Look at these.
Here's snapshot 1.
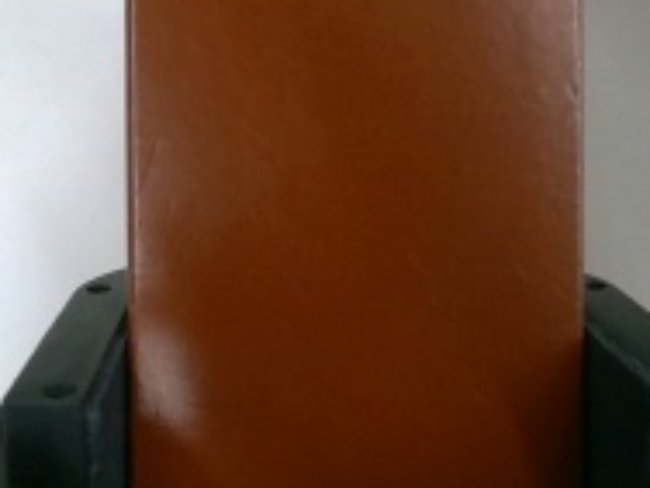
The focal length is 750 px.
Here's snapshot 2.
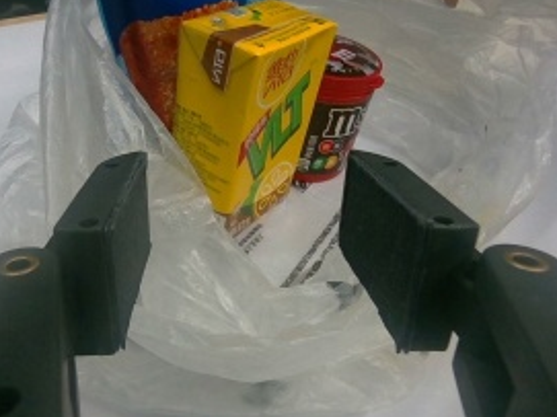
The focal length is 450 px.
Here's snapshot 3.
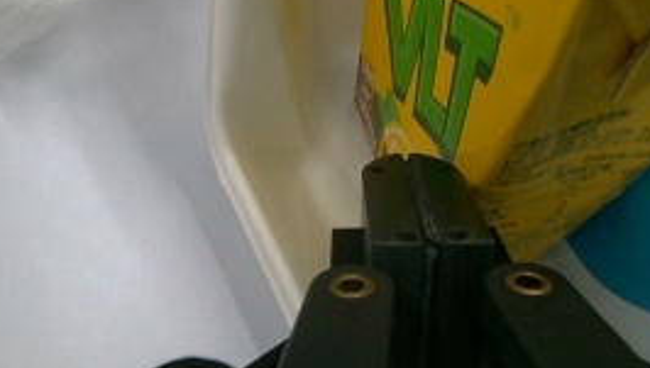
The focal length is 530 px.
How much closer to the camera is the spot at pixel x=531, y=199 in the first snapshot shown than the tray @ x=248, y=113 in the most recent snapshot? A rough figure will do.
0.05 meters.
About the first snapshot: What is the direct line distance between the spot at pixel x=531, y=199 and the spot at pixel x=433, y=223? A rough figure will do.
~0.01 meters.
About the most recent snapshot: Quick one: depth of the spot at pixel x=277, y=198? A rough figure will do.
~0.14 meters.
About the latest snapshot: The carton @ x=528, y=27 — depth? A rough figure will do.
~0.07 meters.
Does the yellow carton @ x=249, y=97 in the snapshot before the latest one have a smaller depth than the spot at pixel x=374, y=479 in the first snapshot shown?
No.
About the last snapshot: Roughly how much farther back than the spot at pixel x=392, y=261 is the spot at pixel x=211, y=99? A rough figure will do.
~0.05 meters.
